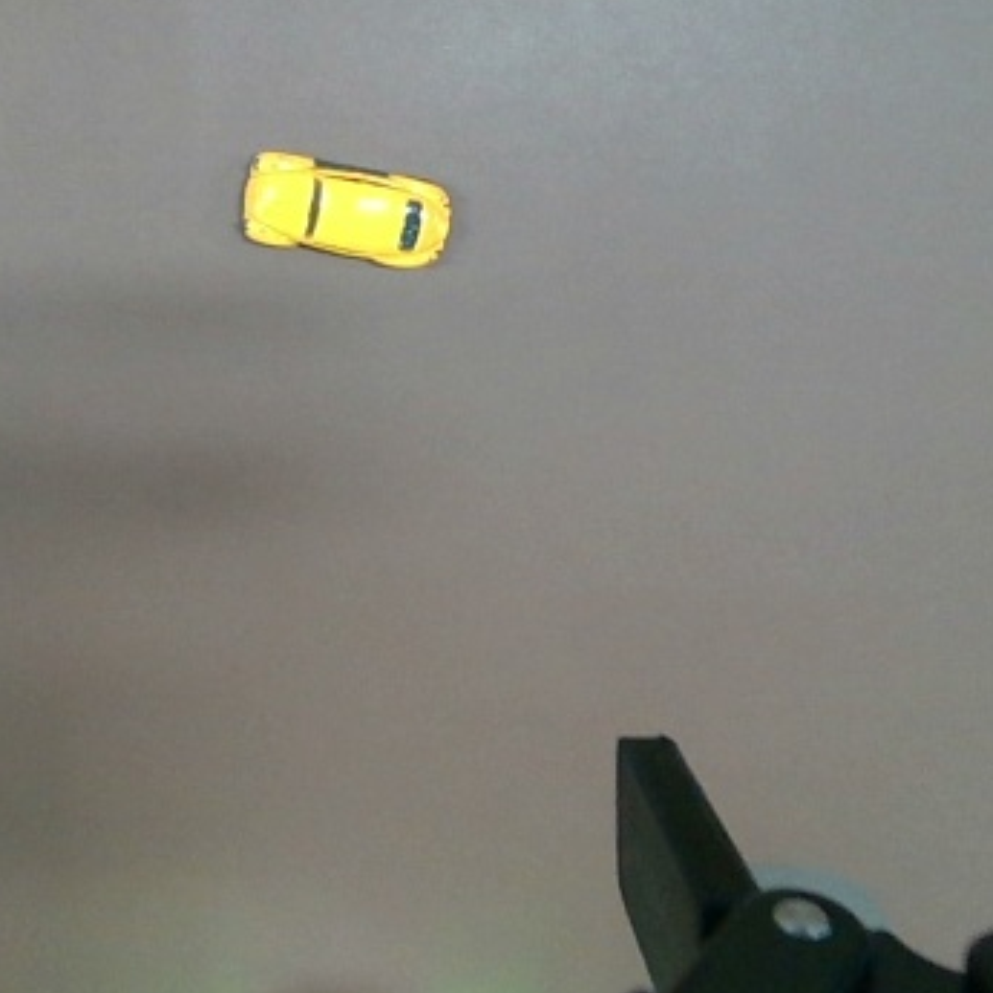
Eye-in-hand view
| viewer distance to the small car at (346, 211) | 56.9cm |
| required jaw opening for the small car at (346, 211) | 4.2cm |
